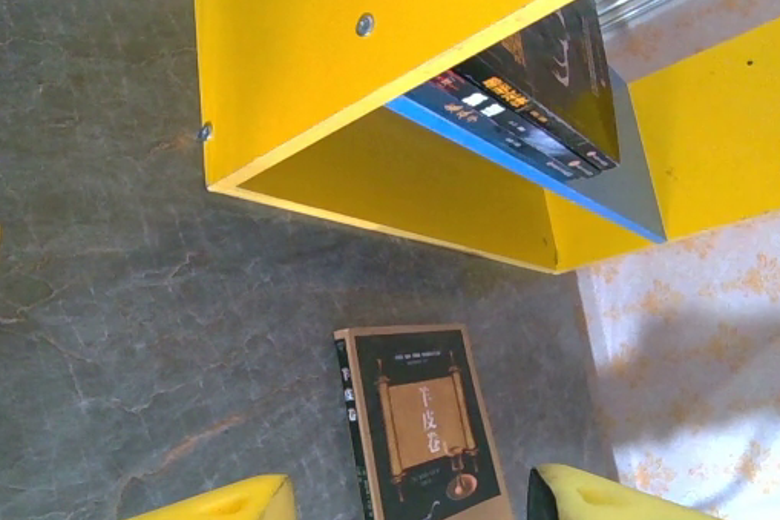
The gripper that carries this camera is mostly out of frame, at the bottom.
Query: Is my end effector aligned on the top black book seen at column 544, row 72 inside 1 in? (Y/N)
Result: N
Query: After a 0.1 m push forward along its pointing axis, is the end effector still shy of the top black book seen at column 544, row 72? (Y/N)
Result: Y
